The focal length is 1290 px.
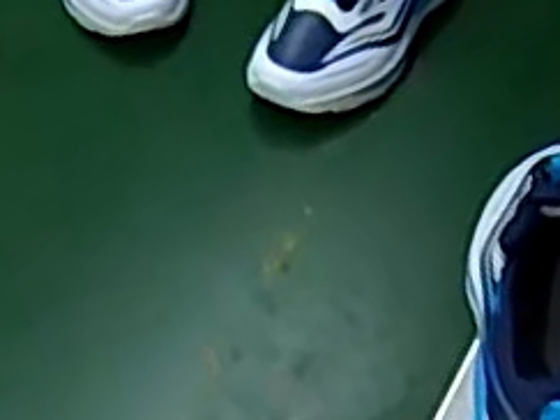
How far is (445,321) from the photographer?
840 mm

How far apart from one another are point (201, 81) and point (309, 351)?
0.845 ft

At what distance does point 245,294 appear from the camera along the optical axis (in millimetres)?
861

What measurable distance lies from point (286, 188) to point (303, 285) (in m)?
0.08

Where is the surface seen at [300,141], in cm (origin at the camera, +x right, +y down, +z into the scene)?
(1.6, -5.0, 96.0)

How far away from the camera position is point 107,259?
35.09 inches

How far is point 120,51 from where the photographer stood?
39.85 inches

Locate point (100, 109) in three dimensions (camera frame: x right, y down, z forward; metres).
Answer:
(-0.135, -0.075, 0.980)

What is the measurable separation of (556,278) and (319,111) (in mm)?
227

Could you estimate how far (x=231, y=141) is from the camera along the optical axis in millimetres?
949

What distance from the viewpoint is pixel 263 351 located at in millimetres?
833

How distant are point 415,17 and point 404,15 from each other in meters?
0.02

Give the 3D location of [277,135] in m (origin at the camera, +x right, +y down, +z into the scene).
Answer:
(-0.001, -0.055, 0.959)

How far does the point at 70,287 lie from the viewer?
0.88m

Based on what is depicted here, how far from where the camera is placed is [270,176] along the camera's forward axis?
927 mm

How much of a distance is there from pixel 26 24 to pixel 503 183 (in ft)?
1.39

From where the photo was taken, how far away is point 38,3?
3.448 ft
